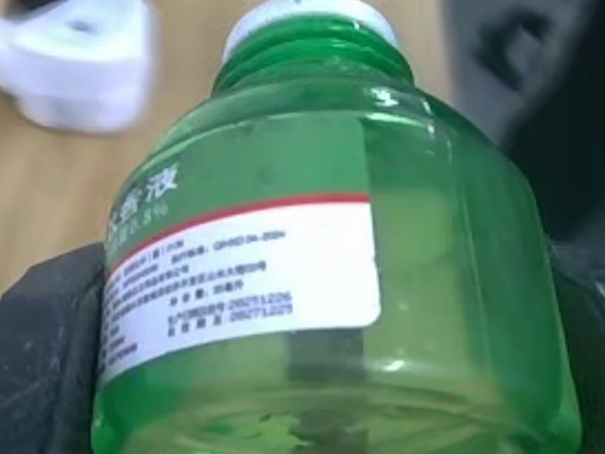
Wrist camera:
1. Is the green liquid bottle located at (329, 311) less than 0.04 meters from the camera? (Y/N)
N.
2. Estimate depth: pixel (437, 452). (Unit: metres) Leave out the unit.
0.074
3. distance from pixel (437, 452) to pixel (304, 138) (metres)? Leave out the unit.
0.028
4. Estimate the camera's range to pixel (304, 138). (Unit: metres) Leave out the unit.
0.073
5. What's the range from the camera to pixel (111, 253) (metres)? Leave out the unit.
0.078
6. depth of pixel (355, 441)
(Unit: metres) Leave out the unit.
0.071
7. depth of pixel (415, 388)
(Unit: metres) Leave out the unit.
0.064
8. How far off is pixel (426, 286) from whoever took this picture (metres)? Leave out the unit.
0.066
